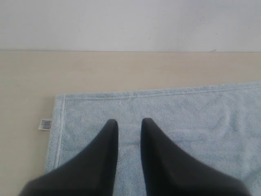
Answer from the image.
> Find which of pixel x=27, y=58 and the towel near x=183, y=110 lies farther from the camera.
Pixel x=27, y=58.
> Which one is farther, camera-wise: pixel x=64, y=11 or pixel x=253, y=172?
Pixel x=64, y=11.
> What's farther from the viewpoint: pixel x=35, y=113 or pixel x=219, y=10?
Pixel x=219, y=10.
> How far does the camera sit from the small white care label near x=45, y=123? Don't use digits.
Forty centimetres.
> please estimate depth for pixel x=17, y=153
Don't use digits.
Thirty-six centimetres.
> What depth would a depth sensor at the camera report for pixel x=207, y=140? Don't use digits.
Thirty-nine centimetres.
